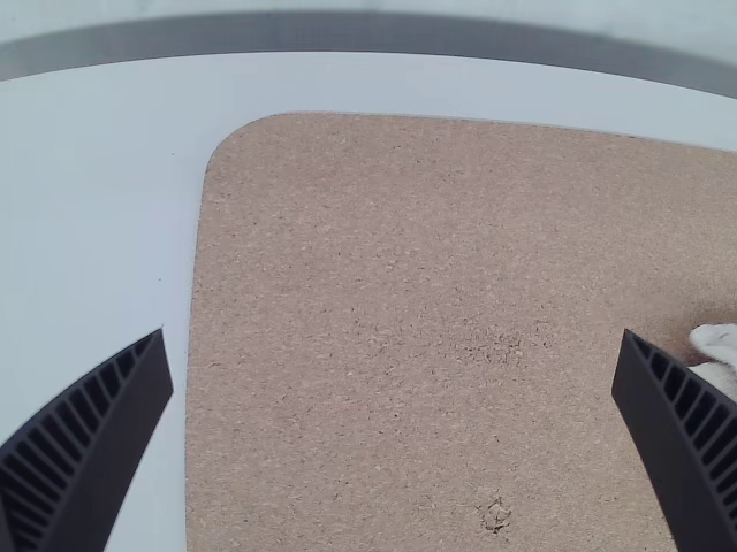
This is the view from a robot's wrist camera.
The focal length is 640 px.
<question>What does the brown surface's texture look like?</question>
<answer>speckled and grainy, like cork</answer>
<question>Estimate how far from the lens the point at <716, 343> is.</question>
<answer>The depth is 262 mm.</answer>
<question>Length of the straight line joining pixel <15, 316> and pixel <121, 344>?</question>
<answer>About 59 mm, straight-line.</answer>
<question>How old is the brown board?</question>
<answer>I can't tell its age from the photo.</answer>
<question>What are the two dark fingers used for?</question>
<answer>gripping and holding objects</answer>
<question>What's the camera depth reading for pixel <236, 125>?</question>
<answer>Around 290 mm.</answer>
